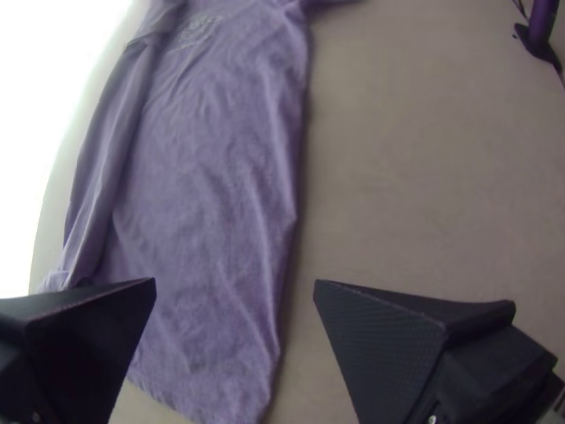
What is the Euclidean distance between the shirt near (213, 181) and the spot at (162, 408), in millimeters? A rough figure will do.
~215 millimeters
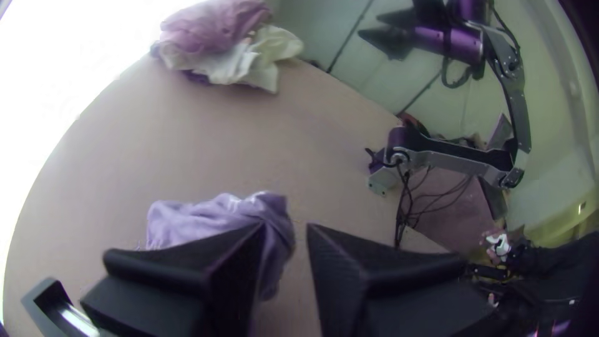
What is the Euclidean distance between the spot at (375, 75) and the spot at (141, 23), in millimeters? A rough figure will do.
~1744 millimeters
